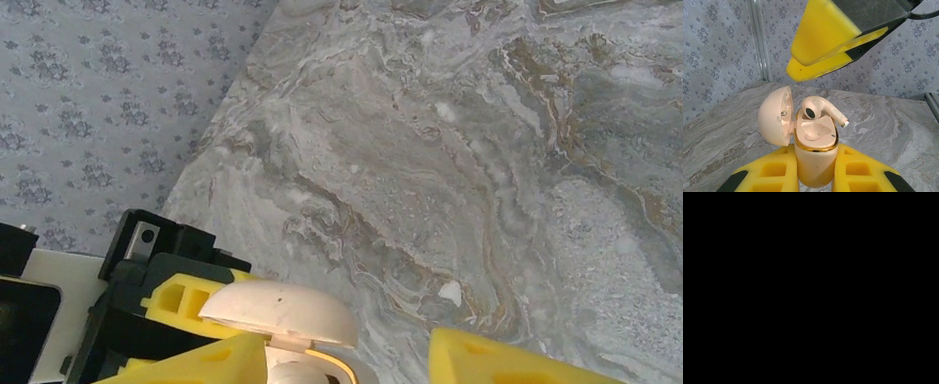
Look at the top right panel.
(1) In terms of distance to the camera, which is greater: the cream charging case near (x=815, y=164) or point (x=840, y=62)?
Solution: Point (x=840, y=62).
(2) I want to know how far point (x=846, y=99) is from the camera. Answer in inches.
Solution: Approximately 22.6 in.
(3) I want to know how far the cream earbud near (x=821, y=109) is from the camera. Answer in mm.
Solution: Approximately 84 mm.
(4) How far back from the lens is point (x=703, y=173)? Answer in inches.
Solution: Approximately 12.4 in.
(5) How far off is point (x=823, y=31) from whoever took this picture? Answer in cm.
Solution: Approximately 8.5 cm.
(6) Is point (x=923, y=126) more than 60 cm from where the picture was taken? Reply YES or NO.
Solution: NO.
